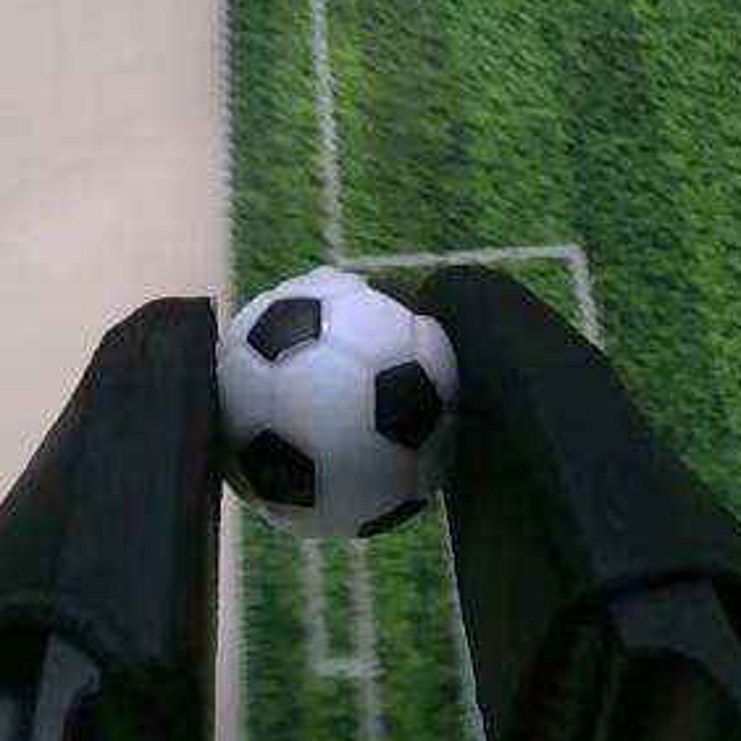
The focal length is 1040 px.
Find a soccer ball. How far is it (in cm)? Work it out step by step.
Position in the image: (335, 379)
Endpoints: (337, 271), (337, 537)
Span in pixels = 537 - 271 = 266 px
Actual span ≈ 2.2 cm
Distance from the camera = focal length × actual span / span in pixels = 1040 × 2.2 / 266 = 8.6 cm
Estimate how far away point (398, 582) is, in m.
0.116
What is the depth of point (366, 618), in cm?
11.4
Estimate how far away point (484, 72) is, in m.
0.142
